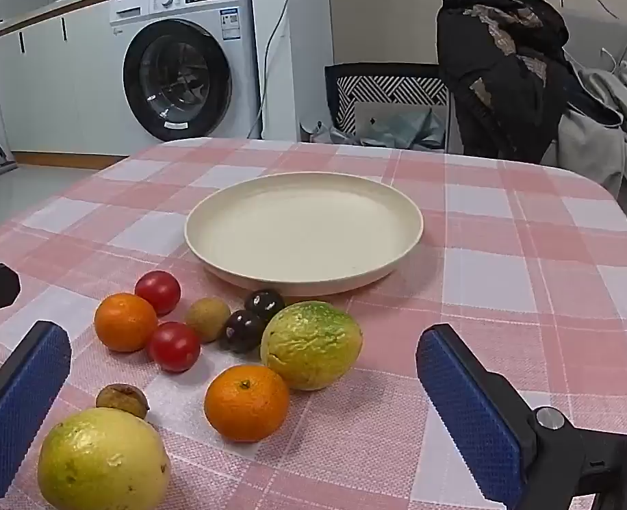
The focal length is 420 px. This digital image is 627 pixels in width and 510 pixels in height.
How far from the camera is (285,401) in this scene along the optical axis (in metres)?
0.187

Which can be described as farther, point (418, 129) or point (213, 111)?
point (418, 129)

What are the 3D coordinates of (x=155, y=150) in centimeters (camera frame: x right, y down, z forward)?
(-24.1, -15.9, 60.0)

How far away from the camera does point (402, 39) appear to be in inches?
61.26

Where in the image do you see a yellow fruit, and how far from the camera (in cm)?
(103, 466), 12.2 cm

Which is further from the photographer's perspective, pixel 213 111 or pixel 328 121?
pixel 328 121

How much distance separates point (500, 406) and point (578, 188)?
0.473 m

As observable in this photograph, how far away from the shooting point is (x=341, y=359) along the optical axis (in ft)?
0.650

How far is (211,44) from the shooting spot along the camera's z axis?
1226mm

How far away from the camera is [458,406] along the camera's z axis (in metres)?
0.089

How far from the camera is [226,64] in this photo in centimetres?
125.9

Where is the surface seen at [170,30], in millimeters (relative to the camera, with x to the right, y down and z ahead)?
(-470, -769, 1232)

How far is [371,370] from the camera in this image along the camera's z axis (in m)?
0.228

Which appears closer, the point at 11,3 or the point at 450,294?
the point at 450,294

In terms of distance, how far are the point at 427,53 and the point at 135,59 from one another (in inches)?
45.77

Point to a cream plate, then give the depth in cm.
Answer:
[302, 228], 36.7 cm

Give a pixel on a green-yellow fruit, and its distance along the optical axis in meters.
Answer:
(311, 344), 0.195 meters

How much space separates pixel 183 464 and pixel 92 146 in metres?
1.933

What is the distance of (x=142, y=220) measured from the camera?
1.296 ft

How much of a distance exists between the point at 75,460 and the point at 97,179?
469 mm
